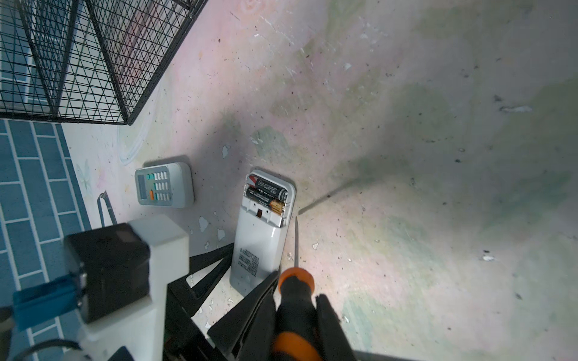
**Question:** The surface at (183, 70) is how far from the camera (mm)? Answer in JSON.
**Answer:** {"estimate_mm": 249}

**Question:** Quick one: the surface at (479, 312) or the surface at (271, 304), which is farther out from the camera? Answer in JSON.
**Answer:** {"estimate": "surface at (479, 312)"}

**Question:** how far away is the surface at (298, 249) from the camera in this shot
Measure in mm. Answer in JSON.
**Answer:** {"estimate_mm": 191}

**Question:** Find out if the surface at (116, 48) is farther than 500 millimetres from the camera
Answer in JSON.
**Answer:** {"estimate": false}

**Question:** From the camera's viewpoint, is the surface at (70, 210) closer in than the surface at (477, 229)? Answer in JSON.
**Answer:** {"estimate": false}

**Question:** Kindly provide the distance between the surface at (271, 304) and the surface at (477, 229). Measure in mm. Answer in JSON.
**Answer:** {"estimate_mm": 128}

